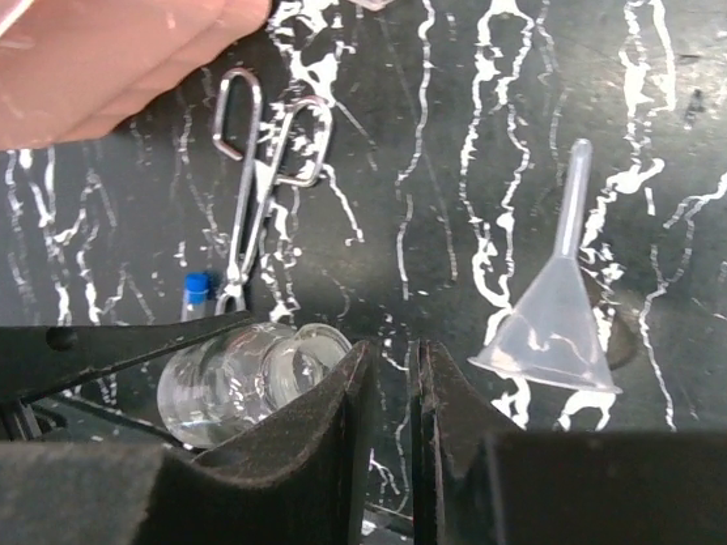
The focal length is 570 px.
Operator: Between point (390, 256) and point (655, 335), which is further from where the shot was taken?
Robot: Point (390, 256).
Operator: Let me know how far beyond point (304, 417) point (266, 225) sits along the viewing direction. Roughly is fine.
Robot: 24 centimetres.
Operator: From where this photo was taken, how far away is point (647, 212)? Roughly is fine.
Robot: 23 centimetres.
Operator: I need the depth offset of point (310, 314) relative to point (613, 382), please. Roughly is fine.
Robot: 8 centimetres.
